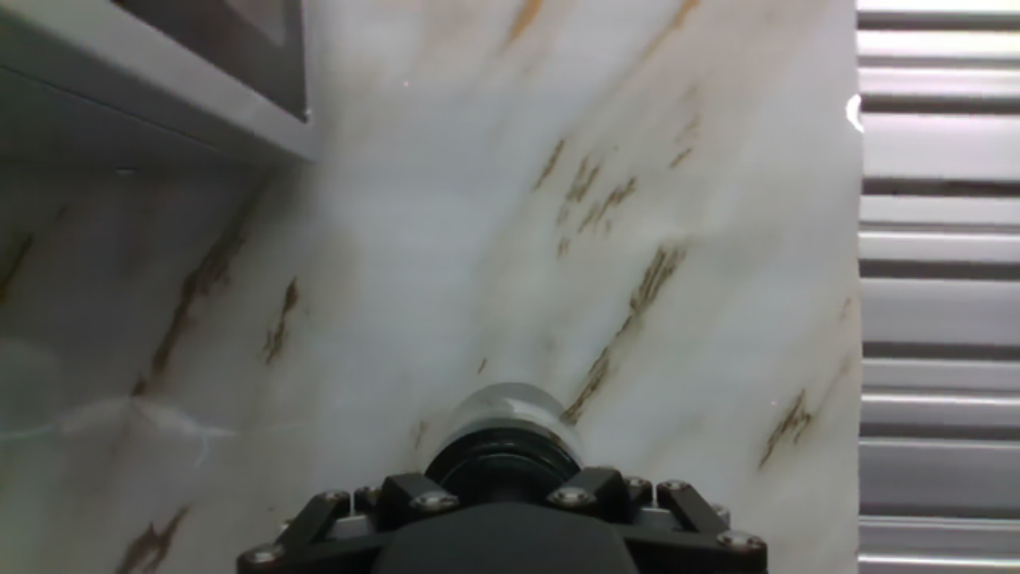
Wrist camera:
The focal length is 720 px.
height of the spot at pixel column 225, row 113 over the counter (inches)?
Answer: Measured up from the counter, the spot at pixel column 225, row 113 is at 4.9 in.
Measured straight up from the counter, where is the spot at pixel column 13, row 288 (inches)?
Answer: Measured up from the counter, the spot at pixel column 13, row 288 is at 0.0 in.
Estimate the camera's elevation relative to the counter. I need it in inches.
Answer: The lens's height over the counter is 14.0 in.
